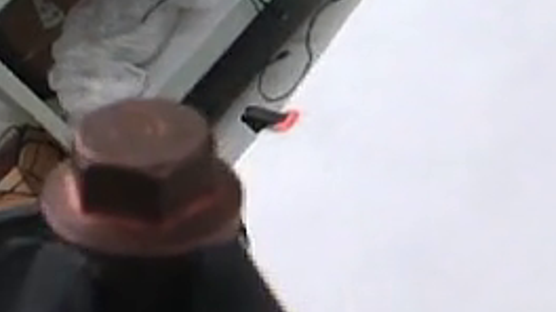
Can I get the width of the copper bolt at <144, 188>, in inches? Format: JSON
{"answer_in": 0.7}

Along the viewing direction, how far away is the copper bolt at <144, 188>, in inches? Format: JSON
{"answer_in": 3.8}

